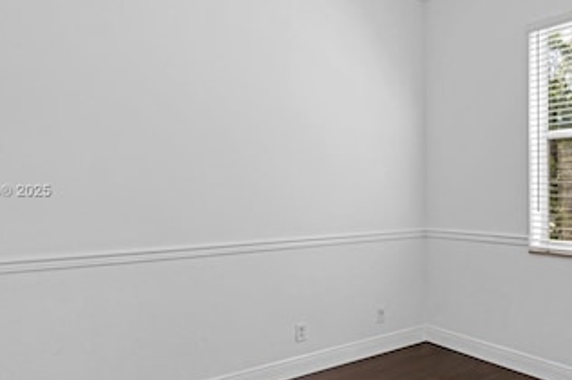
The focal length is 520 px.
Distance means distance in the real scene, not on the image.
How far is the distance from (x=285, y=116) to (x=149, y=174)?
92cm

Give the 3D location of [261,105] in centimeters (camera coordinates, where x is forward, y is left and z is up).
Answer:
(336, 13, 53)

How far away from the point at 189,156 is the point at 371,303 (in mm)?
1688

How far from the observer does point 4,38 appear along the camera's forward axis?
2.71 m

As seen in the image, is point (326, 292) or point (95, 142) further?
point (326, 292)

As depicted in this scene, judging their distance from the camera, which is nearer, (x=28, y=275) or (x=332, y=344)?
(x=28, y=275)

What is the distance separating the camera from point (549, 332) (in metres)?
3.03

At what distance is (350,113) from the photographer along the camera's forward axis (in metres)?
3.71

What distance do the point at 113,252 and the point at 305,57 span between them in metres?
1.69

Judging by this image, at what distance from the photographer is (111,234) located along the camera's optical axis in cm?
294

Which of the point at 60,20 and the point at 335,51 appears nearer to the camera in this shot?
the point at 60,20

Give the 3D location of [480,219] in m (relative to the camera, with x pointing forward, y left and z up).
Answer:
(3.57, -1.43, -0.22)

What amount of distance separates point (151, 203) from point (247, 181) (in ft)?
1.89

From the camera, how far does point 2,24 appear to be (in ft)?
8.86

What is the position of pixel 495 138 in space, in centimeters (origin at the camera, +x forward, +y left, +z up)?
(346, -149, 37)

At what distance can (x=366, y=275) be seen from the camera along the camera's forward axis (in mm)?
3759

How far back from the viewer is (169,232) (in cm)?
308

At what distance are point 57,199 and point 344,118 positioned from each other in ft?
5.99

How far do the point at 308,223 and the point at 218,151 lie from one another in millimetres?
775

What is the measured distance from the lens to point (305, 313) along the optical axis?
3.50 m

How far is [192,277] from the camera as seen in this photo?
10.3ft
